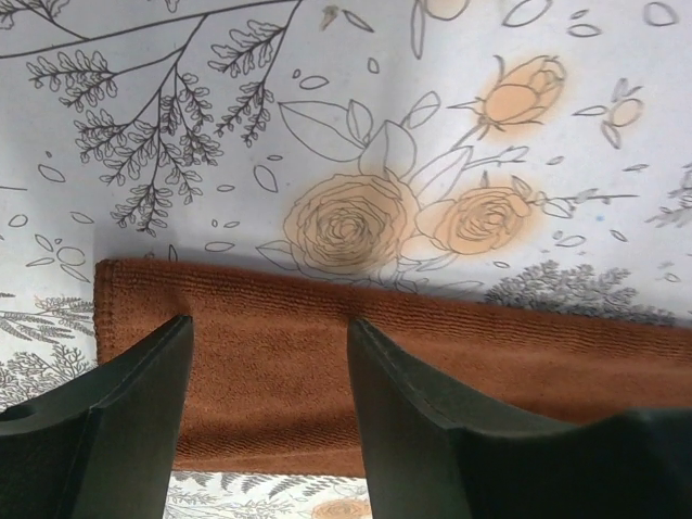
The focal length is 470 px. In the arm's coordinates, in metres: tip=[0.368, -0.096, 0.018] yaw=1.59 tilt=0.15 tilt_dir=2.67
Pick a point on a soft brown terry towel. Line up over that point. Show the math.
Soft brown terry towel: at (577, 367)
Going straight down, the gripper lands at: (268, 310)
Error right in the image: about 0.122 m
Error up in the image: about -0.039 m
Image right, in the arm's axes = (cos(yaw), sin(yaw)) = (cos(1.59), sin(1.59)) = (-0.019, 1.000)
Image up, in the arm's axes = (-sin(yaw), cos(yaw)) = (-1.000, -0.019)
Move = error right * image right + error up * image up = 0.122 * (-0.019, 1.000) + (-0.039) * (-1.000, -0.019) = (0.037, 0.123) m
Goal = tip + move = (0.368, -0.096) + (0.037, 0.123) = (0.405, 0.027) m
Length of the move = sqrt(0.037^2 + 0.123^2) = 0.128 m
Lined up already (within 0.02 m)? 0.128 >= 0.02, so no
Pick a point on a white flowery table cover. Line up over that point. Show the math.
White flowery table cover: at (443, 147)
Going straight down, the gripper lands at: (268, 310)
Error right in the image: about 0.047 m
Error up in the image: about 0.055 m
Image right, in the arm's axes = (cos(yaw), sin(yaw)) = (cos(1.59), sin(1.59)) = (-0.019, 1.000)
Image up, in the arm's axes = (-sin(yaw), cos(yaw)) = (-1.000, -0.019)
Move = error right * image right + error up * image up = 0.047 * (-0.019, 1.000) + 0.055 * (-1.000, -0.019) = (-0.056, 0.046) m
Goal = tip + move = (0.368, -0.096) + (-0.056, 0.046) = (0.312, -0.050) m
Length of the move = sqrt((-0.056)^2 + 0.046^2) = 0.072 m
Lined up already (within 0.02 m)? 0.072 >= 0.02, so no
